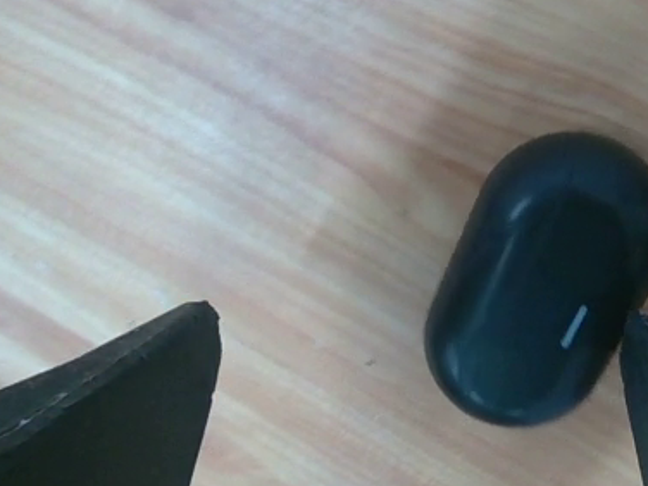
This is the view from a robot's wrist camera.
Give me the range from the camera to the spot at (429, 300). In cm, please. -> 17.3
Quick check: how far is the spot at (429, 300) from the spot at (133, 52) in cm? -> 8.7
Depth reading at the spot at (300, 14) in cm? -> 15.8
